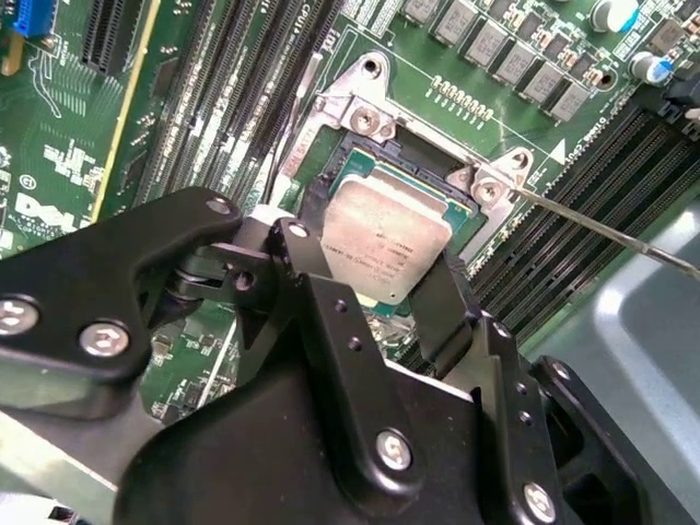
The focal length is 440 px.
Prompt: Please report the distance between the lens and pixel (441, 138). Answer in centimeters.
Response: 13.3

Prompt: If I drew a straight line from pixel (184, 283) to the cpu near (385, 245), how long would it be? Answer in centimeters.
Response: 6.7

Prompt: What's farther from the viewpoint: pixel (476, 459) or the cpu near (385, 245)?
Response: cpu near (385, 245)

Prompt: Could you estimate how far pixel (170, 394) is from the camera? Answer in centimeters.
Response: 20.3

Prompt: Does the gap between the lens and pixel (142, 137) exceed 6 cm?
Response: yes

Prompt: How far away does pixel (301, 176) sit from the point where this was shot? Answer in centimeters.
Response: 14.2

